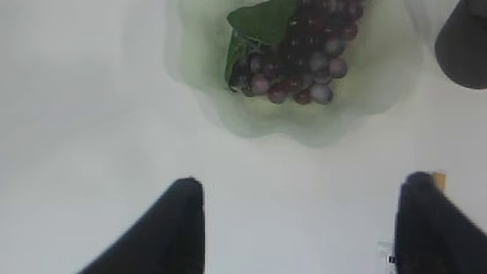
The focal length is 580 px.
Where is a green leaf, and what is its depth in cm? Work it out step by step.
Pixel: (261, 23)
Edges: (238, 32), (292, 15)
Span in pixels = √((292 - 238)² + (32 - 15)²) = 57 px
Real span ≈ 5.2 cm
Distance from the camera = focal length · real span / span in pixels = 580 · 5.2 / 57 = 52.9 cm
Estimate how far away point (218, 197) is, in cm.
52.8
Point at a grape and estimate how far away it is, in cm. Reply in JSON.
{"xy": [321, 94], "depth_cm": 53.6}
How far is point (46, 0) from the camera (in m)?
0.60
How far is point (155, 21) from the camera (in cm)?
59.5
